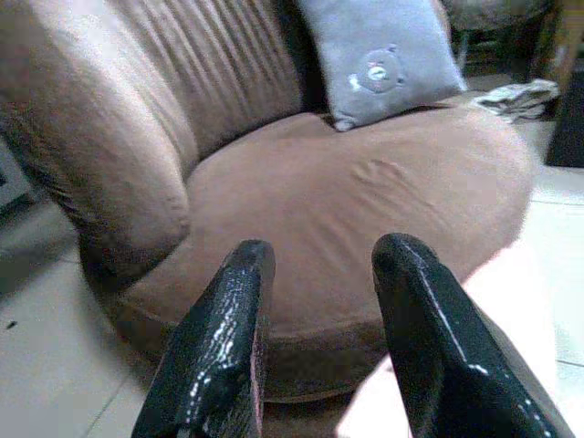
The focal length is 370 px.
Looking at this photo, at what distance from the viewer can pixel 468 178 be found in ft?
1.680

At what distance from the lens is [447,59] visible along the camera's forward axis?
68.9 cm

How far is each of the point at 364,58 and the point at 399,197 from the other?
30.7cm

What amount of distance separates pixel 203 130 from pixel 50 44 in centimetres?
31.7

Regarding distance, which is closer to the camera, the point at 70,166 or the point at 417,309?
the point at 417,309

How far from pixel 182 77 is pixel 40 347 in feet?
2.239

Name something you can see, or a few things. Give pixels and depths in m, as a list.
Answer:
- pink pillow (511, 310): 0.377 m

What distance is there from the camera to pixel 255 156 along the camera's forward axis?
64.9 cm

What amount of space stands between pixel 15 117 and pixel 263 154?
367 millimetres

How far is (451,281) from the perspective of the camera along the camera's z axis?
7.2 cm

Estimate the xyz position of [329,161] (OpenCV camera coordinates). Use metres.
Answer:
(0.052, -0.082, 0.562)

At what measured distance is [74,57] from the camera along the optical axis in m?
0.391

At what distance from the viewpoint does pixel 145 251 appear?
437 mm

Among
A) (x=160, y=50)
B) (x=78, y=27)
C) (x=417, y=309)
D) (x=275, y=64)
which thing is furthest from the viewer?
(x=275, y=64)

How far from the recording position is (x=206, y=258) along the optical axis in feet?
1.459

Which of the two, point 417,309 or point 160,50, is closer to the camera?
point 417,309

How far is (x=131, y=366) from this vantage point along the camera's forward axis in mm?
770

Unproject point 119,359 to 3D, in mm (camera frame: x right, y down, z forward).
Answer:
(-379, 307, 787)
